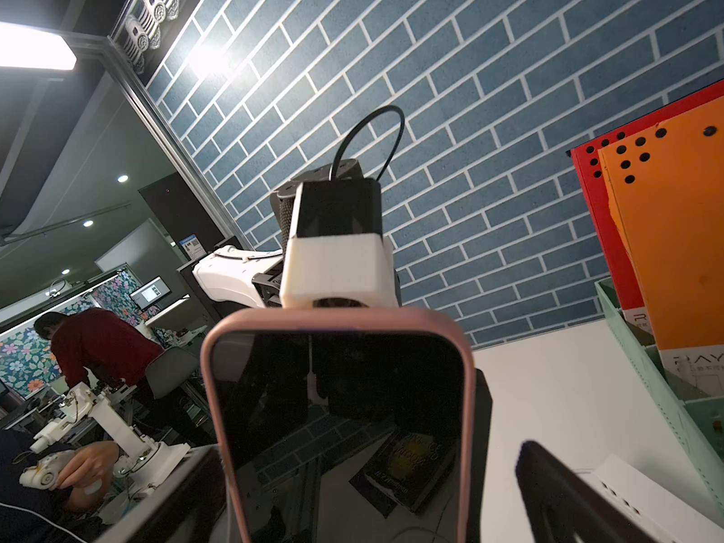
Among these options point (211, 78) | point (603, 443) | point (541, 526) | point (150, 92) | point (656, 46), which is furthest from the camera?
point (150, 92)

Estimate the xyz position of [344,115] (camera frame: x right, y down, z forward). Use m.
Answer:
(-0.032, -0.271, 0.575)

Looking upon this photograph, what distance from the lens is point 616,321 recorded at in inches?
17.13

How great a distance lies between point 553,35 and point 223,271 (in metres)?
0.554

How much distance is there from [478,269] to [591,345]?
0.223m

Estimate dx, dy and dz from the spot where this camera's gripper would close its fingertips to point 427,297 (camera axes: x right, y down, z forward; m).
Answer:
(0.150, 0.003, 0.604)

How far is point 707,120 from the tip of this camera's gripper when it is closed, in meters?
0.398

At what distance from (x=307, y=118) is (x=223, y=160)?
0.779 ft

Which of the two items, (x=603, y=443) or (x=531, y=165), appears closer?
(x=603, y=443)

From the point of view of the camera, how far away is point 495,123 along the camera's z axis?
512mm

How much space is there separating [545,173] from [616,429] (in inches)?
14.51

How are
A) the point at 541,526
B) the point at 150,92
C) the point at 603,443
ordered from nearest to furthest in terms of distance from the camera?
the point at 541,526 < the point at 603,443 < the point at 150,92

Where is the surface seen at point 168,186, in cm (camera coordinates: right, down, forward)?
(-49.9, -20.2, 78.4)

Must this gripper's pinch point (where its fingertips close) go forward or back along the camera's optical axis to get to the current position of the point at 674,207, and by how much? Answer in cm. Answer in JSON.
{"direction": "forward", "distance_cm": 20.8}

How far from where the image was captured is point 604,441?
385mm

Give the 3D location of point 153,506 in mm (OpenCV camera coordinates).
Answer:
(-47, 49, 67)

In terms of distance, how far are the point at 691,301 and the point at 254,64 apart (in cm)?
72.1

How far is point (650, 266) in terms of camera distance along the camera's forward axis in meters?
0.324

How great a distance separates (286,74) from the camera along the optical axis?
22.57 inches

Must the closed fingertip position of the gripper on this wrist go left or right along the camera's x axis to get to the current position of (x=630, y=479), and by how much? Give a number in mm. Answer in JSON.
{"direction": "right", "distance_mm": 269}

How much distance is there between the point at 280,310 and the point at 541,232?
1.993 feet

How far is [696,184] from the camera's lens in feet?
0.952

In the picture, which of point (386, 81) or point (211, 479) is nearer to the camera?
point (211, 479)

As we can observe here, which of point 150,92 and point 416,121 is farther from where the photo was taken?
point 150,92

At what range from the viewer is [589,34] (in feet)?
1.430

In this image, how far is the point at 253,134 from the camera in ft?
2.127

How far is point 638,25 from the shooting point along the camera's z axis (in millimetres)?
419
